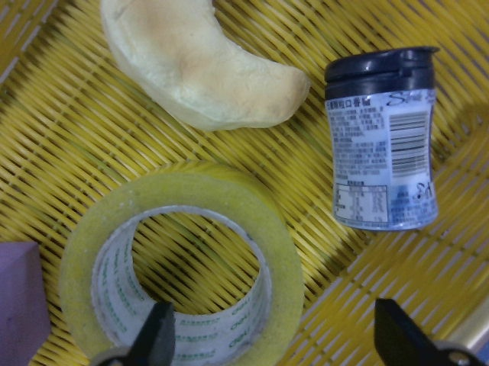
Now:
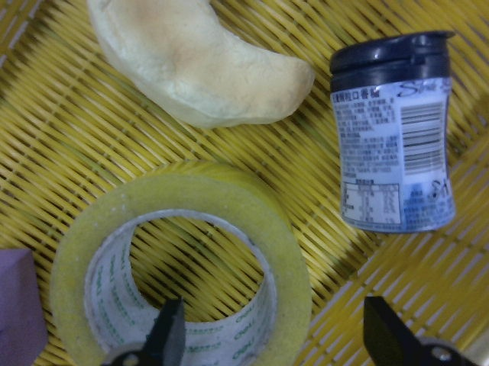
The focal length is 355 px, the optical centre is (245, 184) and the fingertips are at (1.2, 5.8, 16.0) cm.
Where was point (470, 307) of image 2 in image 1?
[450, 301]
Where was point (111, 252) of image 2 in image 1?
[117, 244]
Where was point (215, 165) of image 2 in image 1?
[215, 166]
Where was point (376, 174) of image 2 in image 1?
[366, 177]
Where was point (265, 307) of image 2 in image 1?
[260, 299]
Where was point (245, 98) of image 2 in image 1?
[246, 104]
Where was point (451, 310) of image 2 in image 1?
[433, 304]
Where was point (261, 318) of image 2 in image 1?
[256, 309]
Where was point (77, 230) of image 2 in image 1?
[86, 224]
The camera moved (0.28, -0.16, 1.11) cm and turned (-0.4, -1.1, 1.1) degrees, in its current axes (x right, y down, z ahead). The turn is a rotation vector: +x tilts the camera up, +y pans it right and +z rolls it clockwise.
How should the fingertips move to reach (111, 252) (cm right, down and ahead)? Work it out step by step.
In image 1: (117, 244)
Lens distortion: small
Corrected for the turn = (117, 244) rotated by (0.4, 1.1, -1.1) degrees = (126, 243)
Shift in x = 126 − 111 = 15 px
Pixels from centre = 126 − 245 = -119 px
Depth = (focal length × move right − pixels from centre × move ahead) ÷ shift = (355 × 0.28 − (-119) × 1.11) ÷ 15 = (99.4 − (-132.09)) ÷ 15 = 231.49 ÷ 15 = 15.4 cm
Right of the camera = (x − centre x) × depth ÷ focal length = (111 − 245) × 15.4 ÷ 355 = -5.8 cm
Down from the camera = (y − centre y) × depth ÷ focal length = (252 − 184) × 15.4 ÷ 355 = 2.9 cm
Offset = (right, down, depth) − fingertips = (-5.8, 2.9, 15.4) − (1.2, 5.8, 16.0) = (-7.0, -2.9, -0.6) cm
Between the fingers? no
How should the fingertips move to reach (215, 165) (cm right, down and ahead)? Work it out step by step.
In image 1: (215, 166)
Lens distortion: small
Corrected for the turn = (215, 166) rotated by (0.4, 1.1, -1.1) degrees = (221, 164)
Shift in x = 221 − 215 = 6 px, too small to triangulate
Depth ≈ 17.4 cm
Right of the camera = (x − centre x) × depth ÷ focal length = (215 − 245) × 17.4 ÷ 355 = -1.5 cm
Down from the camera = (y − centre y) × depth ÷ focal length = (165 − 184) × 17.4 ÷ 355 = -0.9 cm
Offset = (right, down, depth) − fingertips = (-1.5, -0.9, 17.4) − (1.2, 5.8, 16.0) = (-2.7, -6.7, 1.4) cm
Between the fingers? no
